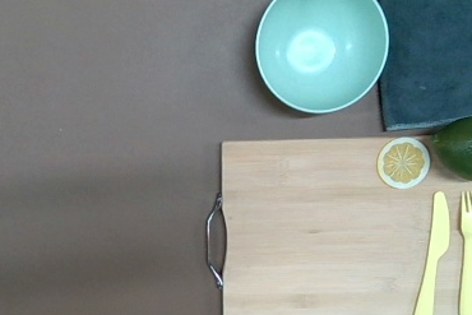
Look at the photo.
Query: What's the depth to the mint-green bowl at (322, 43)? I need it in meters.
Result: 0.534 m.
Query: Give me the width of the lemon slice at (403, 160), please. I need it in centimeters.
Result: 5.7 cm.
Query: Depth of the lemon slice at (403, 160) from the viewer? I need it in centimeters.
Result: 55.4 cm.
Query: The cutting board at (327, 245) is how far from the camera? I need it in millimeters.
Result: 581 mm.
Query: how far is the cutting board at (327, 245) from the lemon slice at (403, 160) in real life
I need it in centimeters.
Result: 12.9 cm.
